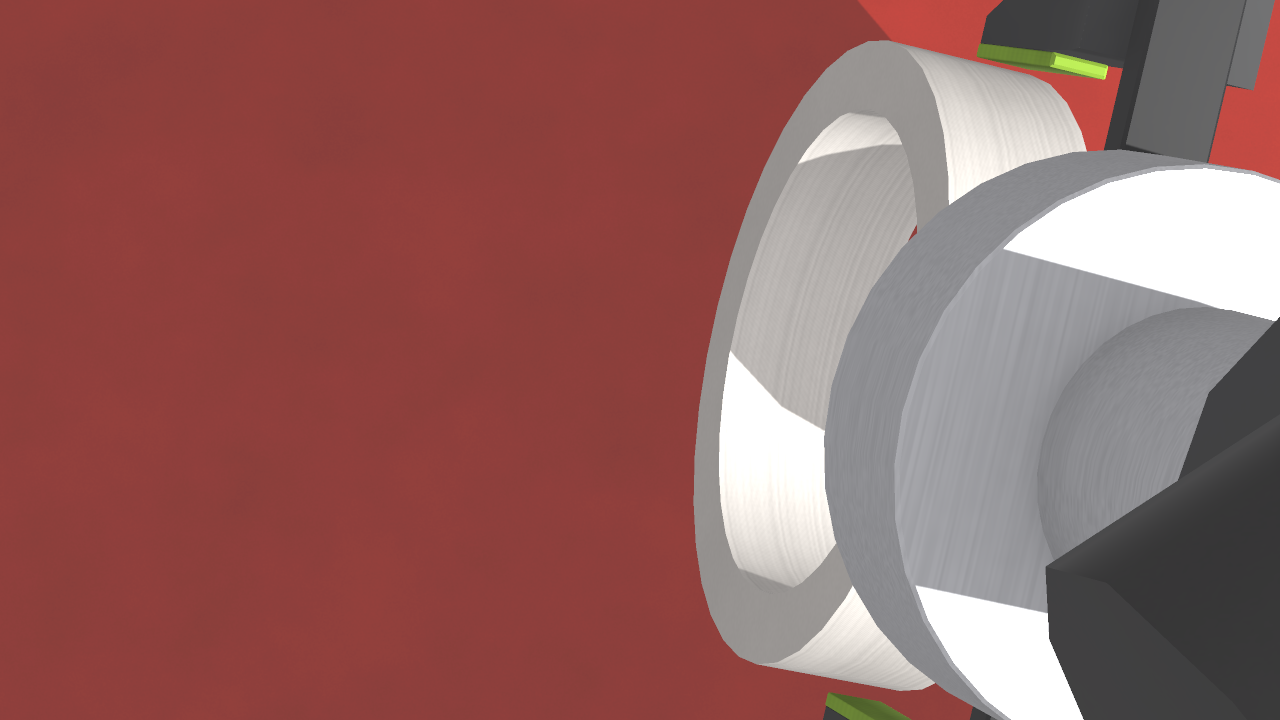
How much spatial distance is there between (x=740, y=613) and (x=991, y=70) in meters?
0.09

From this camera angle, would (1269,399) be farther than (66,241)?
No

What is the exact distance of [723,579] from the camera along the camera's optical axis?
2.045 ft

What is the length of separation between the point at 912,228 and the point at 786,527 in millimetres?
53

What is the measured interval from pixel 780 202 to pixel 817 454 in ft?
0.14

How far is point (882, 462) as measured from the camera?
49.8 cm

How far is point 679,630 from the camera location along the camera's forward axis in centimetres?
148.6

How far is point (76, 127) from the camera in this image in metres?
1.52

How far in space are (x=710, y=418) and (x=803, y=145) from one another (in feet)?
0.16

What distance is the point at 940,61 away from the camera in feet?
1.95

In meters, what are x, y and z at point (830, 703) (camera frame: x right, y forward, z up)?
(0.029, 0.591, -0.051)

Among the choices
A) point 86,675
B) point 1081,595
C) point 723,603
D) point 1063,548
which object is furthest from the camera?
point 86,675

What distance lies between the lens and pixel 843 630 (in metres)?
0.58

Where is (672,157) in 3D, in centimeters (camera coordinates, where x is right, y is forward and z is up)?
(1.3, 152.0, 7.8)

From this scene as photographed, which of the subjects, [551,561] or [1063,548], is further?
[551,561]

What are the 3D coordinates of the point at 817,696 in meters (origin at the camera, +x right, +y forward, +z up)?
(0.067, 1.481, -0.126)

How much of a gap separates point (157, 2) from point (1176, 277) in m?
1.07

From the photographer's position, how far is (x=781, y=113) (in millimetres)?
1524

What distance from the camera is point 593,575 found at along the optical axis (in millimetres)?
1490

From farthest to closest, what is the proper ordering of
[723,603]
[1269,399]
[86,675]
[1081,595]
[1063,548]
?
[86,675]
[723,603]
[1063,548]
[1269,399]
[1081,595]

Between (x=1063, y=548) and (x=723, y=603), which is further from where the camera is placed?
(x=723, y=603)

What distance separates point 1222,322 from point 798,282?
165mm

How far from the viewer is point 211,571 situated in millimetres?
1489
